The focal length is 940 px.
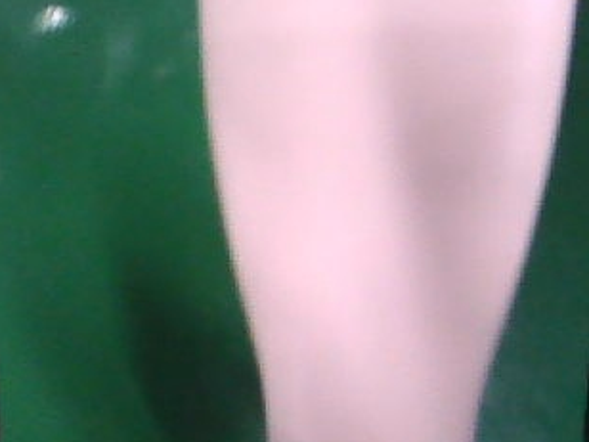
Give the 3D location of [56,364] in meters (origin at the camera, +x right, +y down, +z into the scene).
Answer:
(-0.045, 0.027, 0.180)

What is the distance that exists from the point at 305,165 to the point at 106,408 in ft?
0.33

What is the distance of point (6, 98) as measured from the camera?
15.7 cm

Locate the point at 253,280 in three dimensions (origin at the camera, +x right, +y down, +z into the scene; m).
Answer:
(-0.005, 0.007, 0.106)

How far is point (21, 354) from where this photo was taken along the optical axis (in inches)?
7.04

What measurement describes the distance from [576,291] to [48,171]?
9.7 cm

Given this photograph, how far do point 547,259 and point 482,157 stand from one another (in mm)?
76

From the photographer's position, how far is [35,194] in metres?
0.17

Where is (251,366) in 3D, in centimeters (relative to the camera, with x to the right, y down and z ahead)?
(-0.8, 2.7, 17.9)

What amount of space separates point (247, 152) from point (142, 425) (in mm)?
99

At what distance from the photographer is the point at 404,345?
10.6 centimetres

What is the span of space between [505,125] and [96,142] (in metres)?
0.08

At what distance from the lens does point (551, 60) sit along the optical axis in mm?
99

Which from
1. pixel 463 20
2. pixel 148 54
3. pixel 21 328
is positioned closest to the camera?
pixel 463 20

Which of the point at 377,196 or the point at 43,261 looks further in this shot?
the point at 43,261

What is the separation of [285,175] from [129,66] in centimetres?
6.4

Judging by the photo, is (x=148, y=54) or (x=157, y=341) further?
(x=157, y=341)

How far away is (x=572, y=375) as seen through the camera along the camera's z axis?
18.1 centimetres

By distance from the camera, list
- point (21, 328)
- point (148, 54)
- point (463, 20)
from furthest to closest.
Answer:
1. point (21, 328)
2. point (148, 54)
3. point (463, 20)

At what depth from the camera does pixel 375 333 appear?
0.345 feet

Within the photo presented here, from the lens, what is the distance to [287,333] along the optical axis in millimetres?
107

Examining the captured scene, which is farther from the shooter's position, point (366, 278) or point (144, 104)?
point (144, 104)

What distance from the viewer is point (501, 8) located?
0.306 feet
